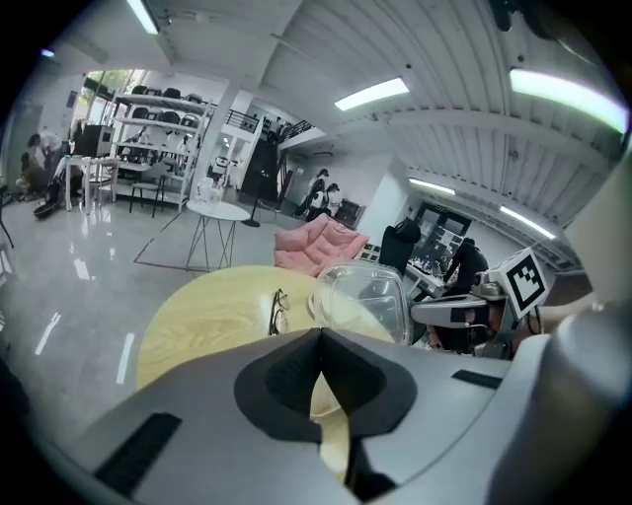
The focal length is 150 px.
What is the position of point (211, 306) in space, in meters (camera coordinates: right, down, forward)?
(-0.226, 0.112, 0.271)

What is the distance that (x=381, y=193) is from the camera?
3.441m

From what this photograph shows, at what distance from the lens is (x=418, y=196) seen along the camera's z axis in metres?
4.161

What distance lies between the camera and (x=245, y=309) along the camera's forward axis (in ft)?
1.012

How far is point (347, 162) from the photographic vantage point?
396.6 centimetres

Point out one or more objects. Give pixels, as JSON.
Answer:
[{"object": "clear plastic container", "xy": [369, 295]}]

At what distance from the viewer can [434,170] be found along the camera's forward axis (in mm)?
2699

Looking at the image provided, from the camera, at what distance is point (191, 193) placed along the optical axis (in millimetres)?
2341

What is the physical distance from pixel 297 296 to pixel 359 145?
4240mm

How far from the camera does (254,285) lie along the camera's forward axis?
0.391 metres

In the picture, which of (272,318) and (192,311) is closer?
(192,311)

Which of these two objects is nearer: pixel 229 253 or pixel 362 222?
pixel 229 253

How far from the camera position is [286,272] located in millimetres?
521

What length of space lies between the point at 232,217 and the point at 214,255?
0.922m

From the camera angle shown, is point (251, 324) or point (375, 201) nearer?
point (251, 324)

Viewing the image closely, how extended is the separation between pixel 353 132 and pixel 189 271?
4.053 meters

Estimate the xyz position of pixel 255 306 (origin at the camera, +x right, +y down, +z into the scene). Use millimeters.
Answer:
(-148, 124, 330)

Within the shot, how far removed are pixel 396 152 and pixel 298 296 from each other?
4058 millimetres
